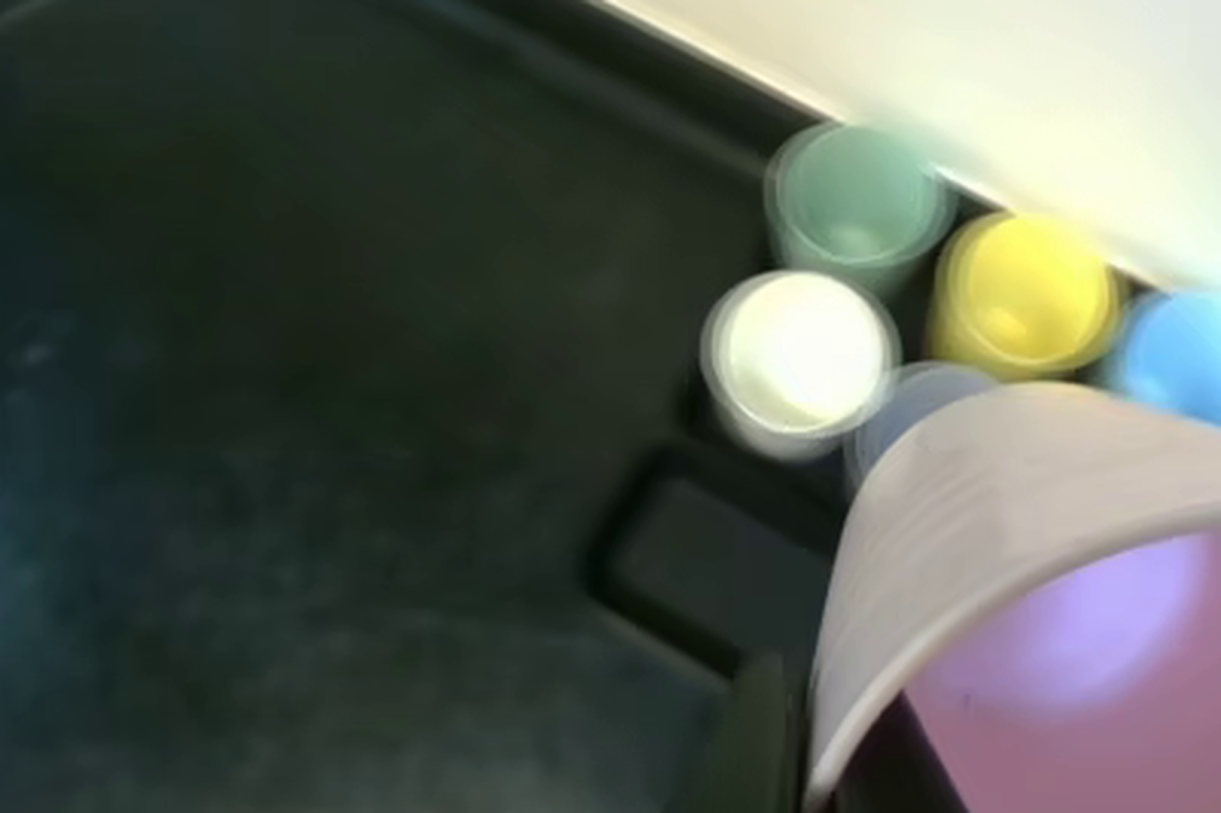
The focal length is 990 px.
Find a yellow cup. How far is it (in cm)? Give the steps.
Pixel: (1021, 306)
Endpoints: (936, 298), (1115, 298)
Size in the image = 1115 - 936 = 179 px
Real size ≈ 8.5 cm
Depth = focal length · real size / size in the image = 990 · 8.5 / 179 = 47.0 cm
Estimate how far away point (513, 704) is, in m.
0.453
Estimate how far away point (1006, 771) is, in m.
0.147
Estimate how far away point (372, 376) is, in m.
0.500
